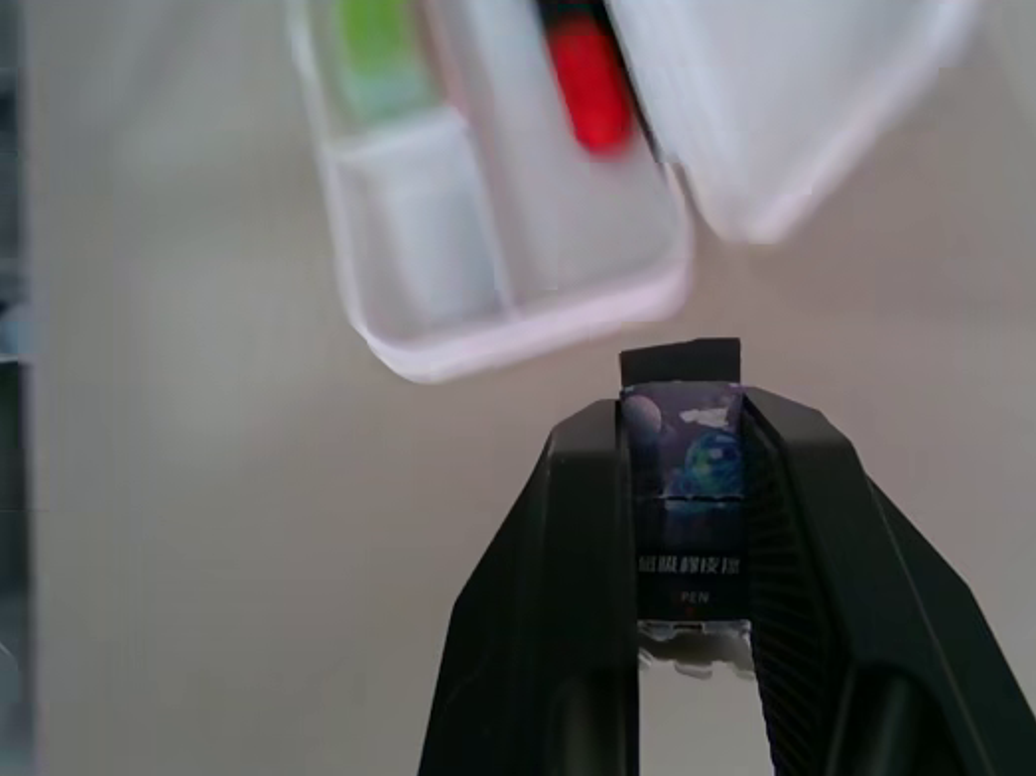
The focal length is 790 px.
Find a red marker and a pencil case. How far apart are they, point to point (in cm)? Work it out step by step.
Red marker: pixel (592, 80), depth ≈ 21.8 cm
Pencil case: pixel (526, 249), depth ≈ 21.8 cm
Offset across the image ≈ 5.1 cm
Depth offset = 21.8 - 21.8 = 0.0 cm
Straight-line distance = √(offset across the image² + depth offset²) = √(5.1² + 0.0²) = 5.1 cm
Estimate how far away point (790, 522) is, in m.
0.070
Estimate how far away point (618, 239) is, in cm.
21.6
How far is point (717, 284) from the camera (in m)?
0.211
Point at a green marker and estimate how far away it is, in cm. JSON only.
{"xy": [380, 70], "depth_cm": 22.5}
